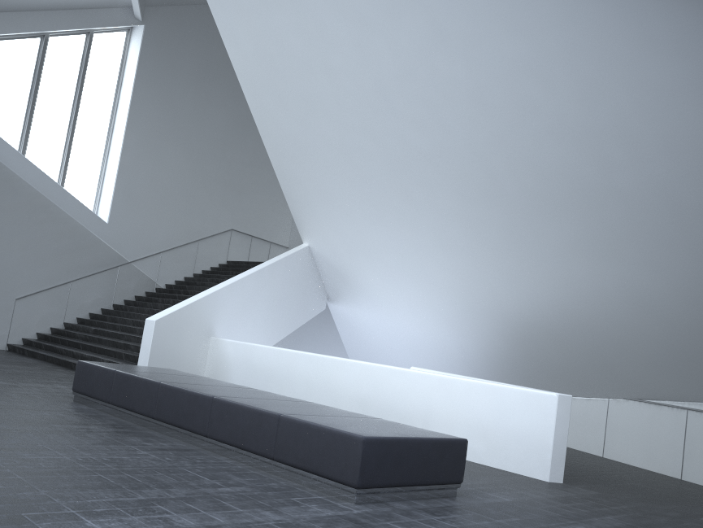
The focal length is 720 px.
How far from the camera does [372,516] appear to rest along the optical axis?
5.73 metres

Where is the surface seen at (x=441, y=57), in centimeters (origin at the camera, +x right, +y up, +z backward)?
(128, 292, -1017)

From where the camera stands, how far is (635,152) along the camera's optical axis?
8.73m

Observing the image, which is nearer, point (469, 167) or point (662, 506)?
point (662, 506)

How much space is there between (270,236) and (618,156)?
1886 cm

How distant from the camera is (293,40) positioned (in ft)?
41.6

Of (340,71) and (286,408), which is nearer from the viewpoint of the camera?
(286,408)

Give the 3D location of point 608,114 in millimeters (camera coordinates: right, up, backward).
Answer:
(3110, 1811, -8657)

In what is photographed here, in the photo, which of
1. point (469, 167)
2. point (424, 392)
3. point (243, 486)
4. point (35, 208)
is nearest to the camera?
point (243, 486)

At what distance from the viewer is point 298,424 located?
670 centimetres

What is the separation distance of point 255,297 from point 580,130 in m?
9.15

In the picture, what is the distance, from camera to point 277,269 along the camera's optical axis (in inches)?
676

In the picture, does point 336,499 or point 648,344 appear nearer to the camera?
point 336,499

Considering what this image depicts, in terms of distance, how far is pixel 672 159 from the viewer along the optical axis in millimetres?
8396

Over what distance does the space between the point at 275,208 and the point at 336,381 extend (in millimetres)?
15707

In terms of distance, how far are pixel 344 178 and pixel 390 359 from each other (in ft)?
22.2

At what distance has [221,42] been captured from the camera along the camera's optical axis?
23.8 metres

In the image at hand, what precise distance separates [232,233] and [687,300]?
1754 centimetres

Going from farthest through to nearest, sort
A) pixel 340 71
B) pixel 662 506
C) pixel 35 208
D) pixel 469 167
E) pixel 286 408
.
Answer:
pixel 35 208
pixel 340 71
pixel 469 167
pixel 662 506
pixel 286 408

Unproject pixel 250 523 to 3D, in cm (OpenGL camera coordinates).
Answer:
(-70, -180, -501)

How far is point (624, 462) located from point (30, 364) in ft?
38.5

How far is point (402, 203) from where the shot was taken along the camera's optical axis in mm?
13684

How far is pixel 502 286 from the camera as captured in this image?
42.7 ft
